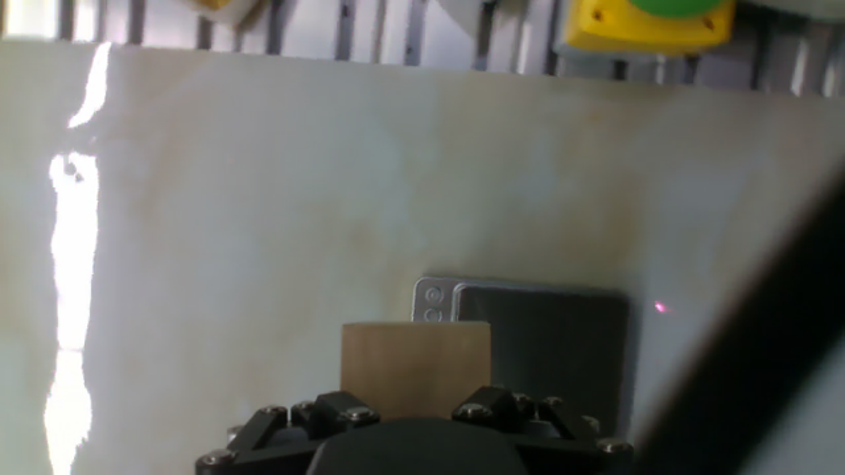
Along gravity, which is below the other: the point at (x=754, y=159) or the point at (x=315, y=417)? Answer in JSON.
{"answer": "point at (x=754, y=159)"}
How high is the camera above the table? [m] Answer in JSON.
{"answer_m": 0.354}
